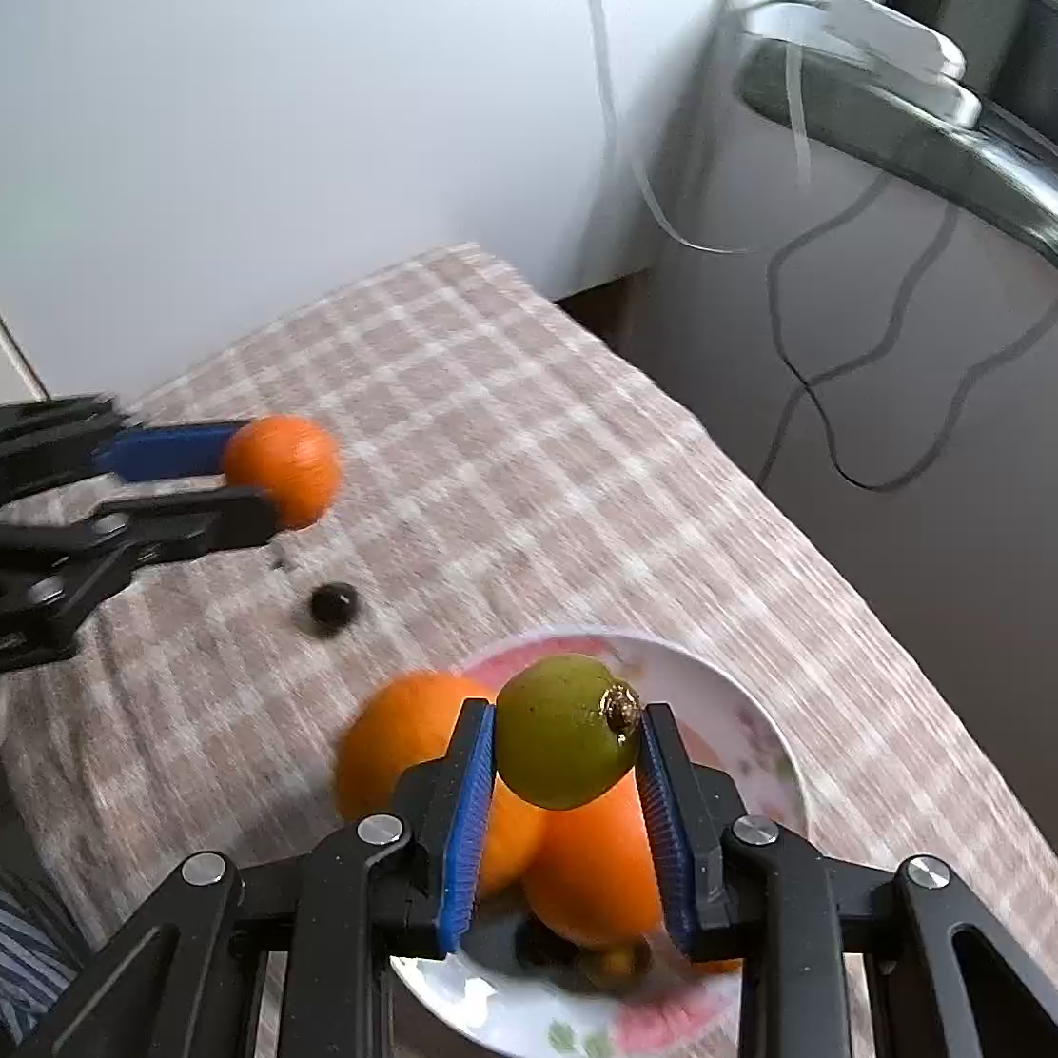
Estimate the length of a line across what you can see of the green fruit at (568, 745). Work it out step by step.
Real size ≈ 3.3 cm
Edges: (568, 654), (568, 810)
Size in pixels = 810 - 654 = 156 px
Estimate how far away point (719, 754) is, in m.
0.234
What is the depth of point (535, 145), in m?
0.397
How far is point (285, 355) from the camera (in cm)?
34.5
